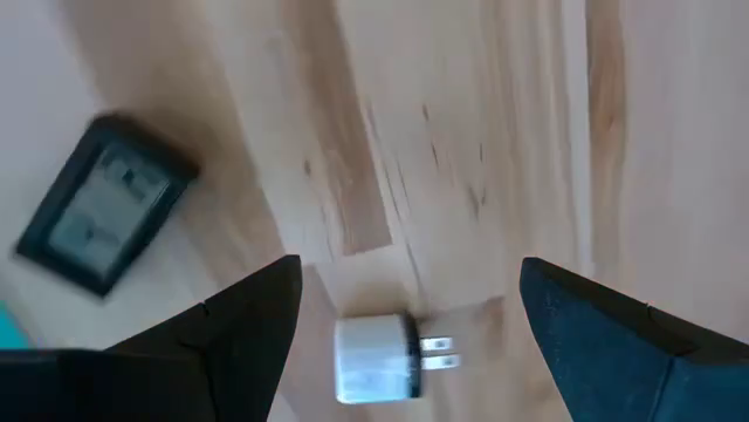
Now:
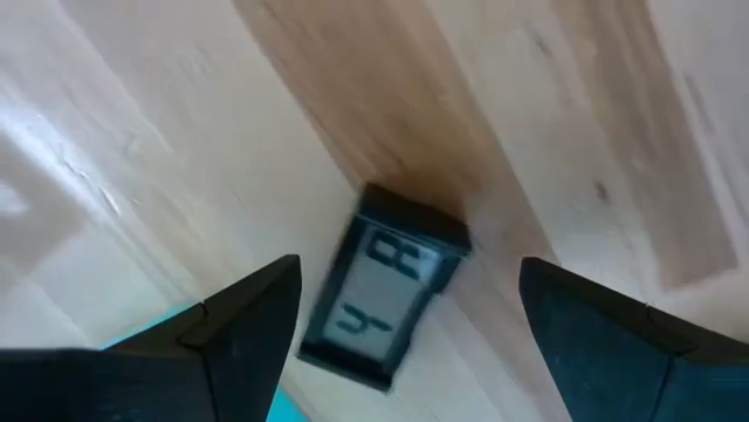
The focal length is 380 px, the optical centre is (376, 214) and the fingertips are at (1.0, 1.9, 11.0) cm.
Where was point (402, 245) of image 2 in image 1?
[134, 168]
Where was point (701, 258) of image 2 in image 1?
[369, 233]
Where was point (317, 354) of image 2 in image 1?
[38, 258]
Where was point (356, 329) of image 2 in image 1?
[82, 239]
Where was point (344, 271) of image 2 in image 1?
[79, 182]
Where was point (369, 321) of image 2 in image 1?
[95, 232]
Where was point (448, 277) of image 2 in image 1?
[172, 203]
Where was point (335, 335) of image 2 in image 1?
[60, 243]
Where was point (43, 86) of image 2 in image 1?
out of view
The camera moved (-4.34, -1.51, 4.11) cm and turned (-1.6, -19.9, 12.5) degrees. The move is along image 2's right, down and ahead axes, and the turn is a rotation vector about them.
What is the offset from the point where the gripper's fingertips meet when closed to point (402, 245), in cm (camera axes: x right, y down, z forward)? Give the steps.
In image 1: (134, 168)
Lens distortion: small
With the camera's turn undone = (134, 168) rotated by (1.6, 19.9, -12.5) degrees = (286, 197)
Disparity in x = 286 − 402 = -116 px
Pixels from centre = 286 − 376 = -90 px
Depth = (focal length × move right − pixels from centre × move ahead) ÷ disparity = (380 × (-4.34) − (-90) × 4.11) ÷ (-116) = (-1649.2 − (-369.9)) ÷ (-116) = -1279.3 ÷ (-116) = 11.0 cm
Right of the camera = (x − centre x) × depth ÷ focal length = (402 − 376) × 11.0 ÷ 380 = 0.8 cm
Down from the camera = (y − centre y) × depth ÷ focal length = (245 − 214) × 11.0 ÷ 380 = 0.9 cm
From the fingertips = (right, down, depth) − fingertips = (0.8, 0.9, 11.0) − (1.0, 1.9, 11.0) = (-0.2, -1.0, 0.0) cm
Is that point where the fingertips would close? yes
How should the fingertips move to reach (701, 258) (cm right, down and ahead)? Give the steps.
In image 1: (369, 233)
Lens distortion: small
With the camera's turn undone = (369, 233) rotated by (1.6, 19.9, -12.5) degrees = (508, 209)
Disparity in x = 508 − 701 = -193 px
Pixels from centre = 508 − 376 = 132 px
Depth = (focal length × move right − pixels from centre × move ahead) ÷ disparity = (380 × (-4.34) − 132 × 4.11) ÷ (-193) = (-1649.2 − 542.52) ÷ (-193) = -2191.72 ÷ (-193) = 11.4 cm
Right of the camera = (x − centre x) × depth ÷ focal length = (701 − 376) × 11.4 ÷ 380 = 9.8 cm
Down from the camera = (y − centre y) × depth ÷ focal length = (258 − 214) × 11.4 ÷ 380 = 1.3 cm
From the fingertips = (right, down, depth) − fingertips = (9.8, 1.3, 11.4) − (1.0, 1.9, 11.0) = (8.8, -0.6, 0.4) cm
Is that point where the fingertips would close? no
